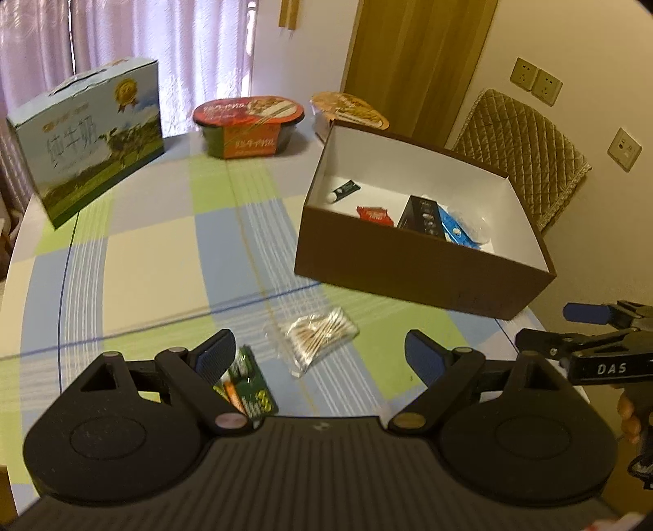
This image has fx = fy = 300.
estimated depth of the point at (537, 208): 70.2 centimeters.
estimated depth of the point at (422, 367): 11.7 centimeters.
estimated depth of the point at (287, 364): 32.2 centimeters.
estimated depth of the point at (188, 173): 50.3 centimeters.
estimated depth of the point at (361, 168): 53.2 centimeters.
